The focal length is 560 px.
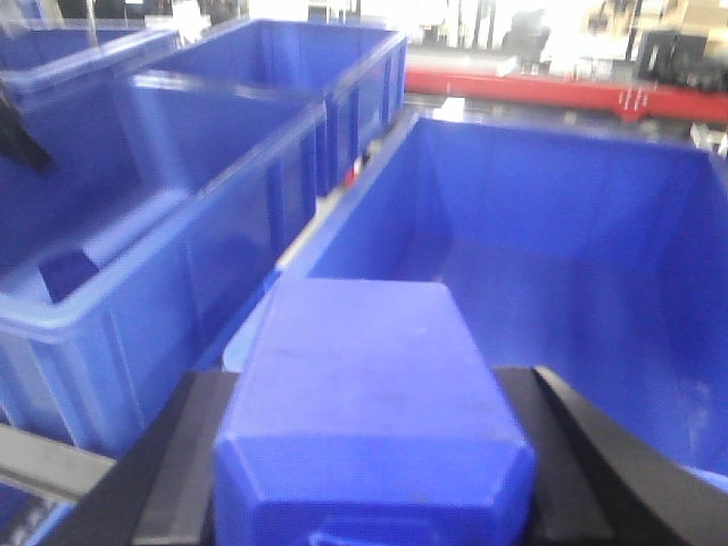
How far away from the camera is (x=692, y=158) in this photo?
0.62 meters

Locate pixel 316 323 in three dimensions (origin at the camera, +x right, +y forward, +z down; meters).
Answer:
(-0.008, 0.096, 0.012)

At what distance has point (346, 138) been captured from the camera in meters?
0.84

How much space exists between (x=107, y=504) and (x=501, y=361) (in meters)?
0.53

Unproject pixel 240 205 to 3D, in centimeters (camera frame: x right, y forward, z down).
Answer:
(-12.2, 56.1, -4.9)

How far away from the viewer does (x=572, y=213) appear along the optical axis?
2.272 feet

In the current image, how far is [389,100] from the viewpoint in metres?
1.04

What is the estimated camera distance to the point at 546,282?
2.231ft

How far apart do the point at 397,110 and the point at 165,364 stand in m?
0.77

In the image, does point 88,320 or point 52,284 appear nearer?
point 88,320

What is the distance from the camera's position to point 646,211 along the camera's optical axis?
2.178 ft

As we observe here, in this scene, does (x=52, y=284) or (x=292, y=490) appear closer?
(x=292, y=490)

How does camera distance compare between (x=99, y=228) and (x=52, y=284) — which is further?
(x=99, y=228)

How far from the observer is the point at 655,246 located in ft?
2.22

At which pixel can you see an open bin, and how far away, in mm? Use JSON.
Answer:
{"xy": [569, 228], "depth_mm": 701}

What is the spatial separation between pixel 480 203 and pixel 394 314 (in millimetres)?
643

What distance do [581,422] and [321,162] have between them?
27.39 inches

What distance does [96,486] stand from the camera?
0.252ft
